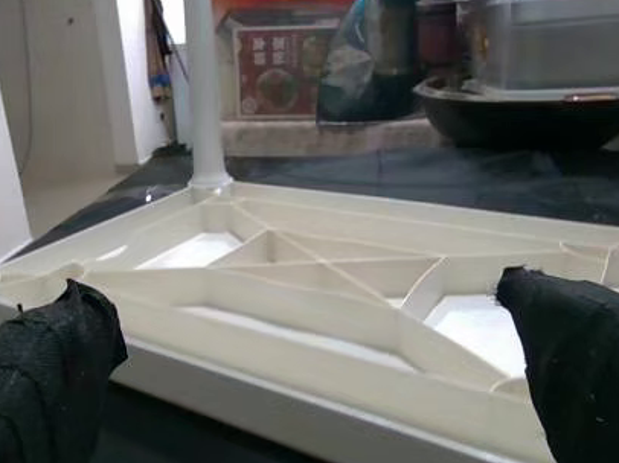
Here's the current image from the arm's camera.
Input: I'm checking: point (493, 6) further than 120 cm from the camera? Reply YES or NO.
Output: NO
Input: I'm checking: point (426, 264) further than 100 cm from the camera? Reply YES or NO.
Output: NO
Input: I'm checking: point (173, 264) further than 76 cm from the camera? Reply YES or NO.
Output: NO
